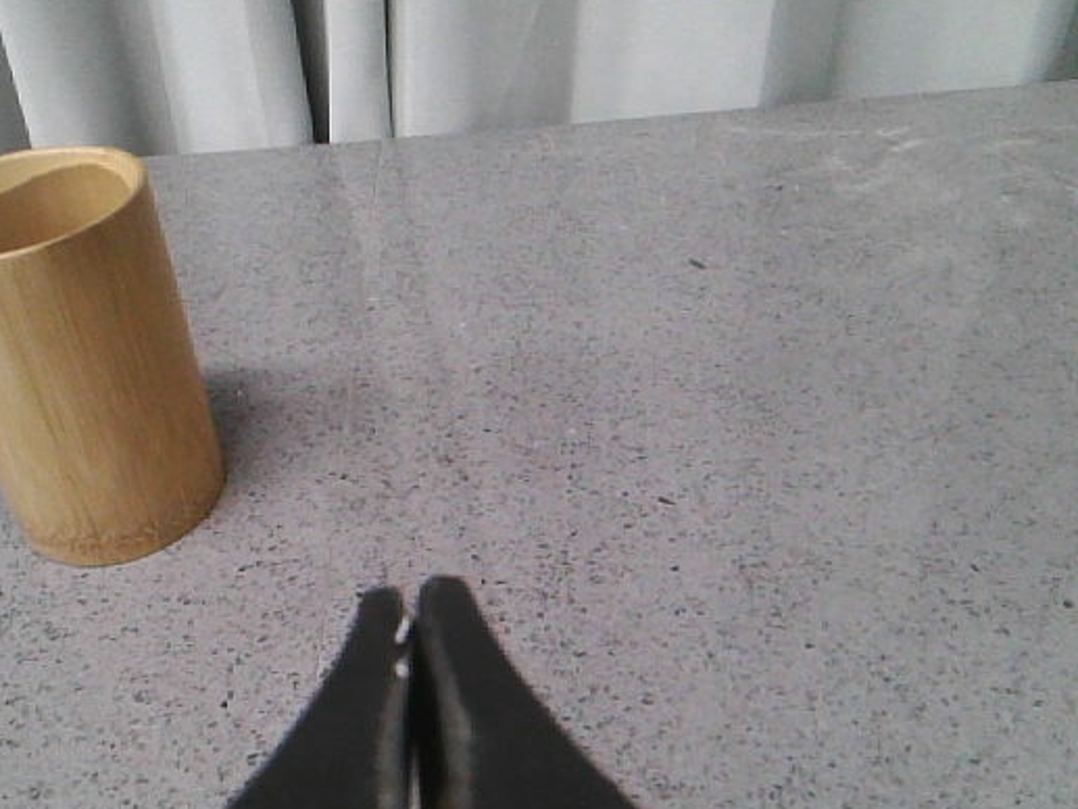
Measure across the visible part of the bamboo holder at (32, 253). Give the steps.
Physical size ≈ 14.8 cm
Edges: (3, 157), (119, 562)
Size in the image = √((119 − 3)² + (562 − 157)²) = 421 px
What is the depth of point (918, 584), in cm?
33.3
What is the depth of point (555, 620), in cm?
33.5
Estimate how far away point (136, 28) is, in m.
0.66
